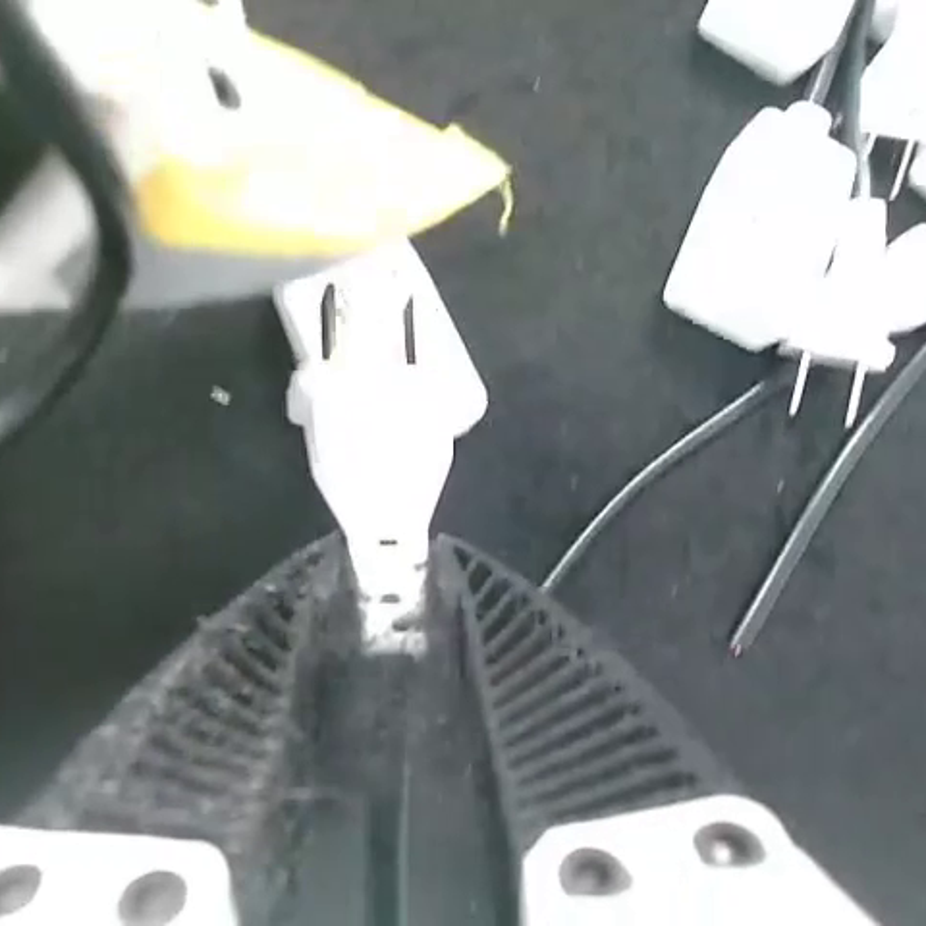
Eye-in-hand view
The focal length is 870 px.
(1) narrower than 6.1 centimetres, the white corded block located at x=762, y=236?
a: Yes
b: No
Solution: a
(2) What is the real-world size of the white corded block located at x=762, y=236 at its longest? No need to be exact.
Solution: 6 centimetres.
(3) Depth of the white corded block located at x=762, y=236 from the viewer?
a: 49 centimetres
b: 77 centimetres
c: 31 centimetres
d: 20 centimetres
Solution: d
